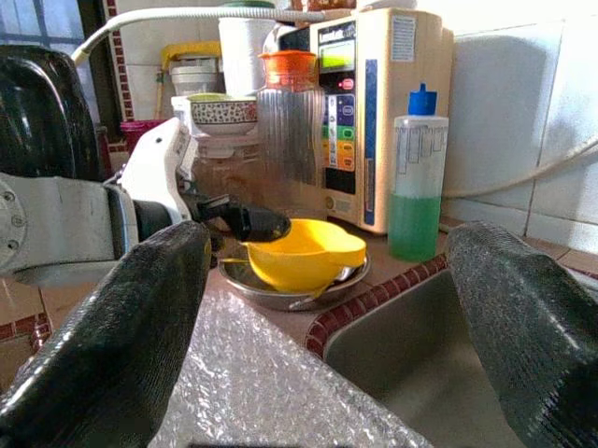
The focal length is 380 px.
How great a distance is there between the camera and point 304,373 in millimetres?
258

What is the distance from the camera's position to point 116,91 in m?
0.85

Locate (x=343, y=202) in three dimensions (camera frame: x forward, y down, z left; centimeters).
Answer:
(53.5, -2.3, -6.4)

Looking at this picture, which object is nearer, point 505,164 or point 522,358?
point 522,358

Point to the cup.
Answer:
[305,252]

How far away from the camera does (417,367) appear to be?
457 mm

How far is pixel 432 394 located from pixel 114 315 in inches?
18.84

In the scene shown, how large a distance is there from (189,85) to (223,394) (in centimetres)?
75.3

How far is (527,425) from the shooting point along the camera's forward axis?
67 millimetres

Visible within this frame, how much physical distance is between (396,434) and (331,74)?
1.423ft

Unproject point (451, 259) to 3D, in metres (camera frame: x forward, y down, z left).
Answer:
(0.098, 0.011, -0.040)

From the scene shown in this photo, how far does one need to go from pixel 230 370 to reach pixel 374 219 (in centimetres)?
29.6

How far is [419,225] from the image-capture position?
44.6 cm

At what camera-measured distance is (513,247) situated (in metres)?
0.08

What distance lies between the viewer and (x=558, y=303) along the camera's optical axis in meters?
0.06

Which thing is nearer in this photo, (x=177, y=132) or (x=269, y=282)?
(x=177, y=132)

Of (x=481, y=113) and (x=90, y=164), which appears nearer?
(x=90, y=164)

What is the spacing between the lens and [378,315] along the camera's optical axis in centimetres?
39.4
